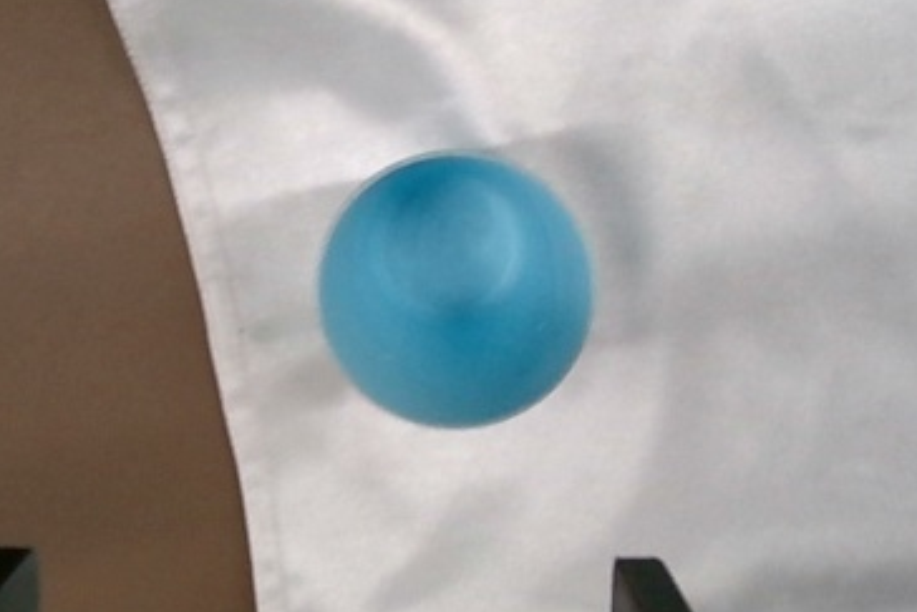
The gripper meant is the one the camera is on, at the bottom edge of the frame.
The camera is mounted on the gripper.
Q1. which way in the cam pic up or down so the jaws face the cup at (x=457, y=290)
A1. Up.

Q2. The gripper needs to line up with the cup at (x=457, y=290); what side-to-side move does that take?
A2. Right 28 mm.

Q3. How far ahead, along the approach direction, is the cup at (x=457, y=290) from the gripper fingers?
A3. 97 mm.

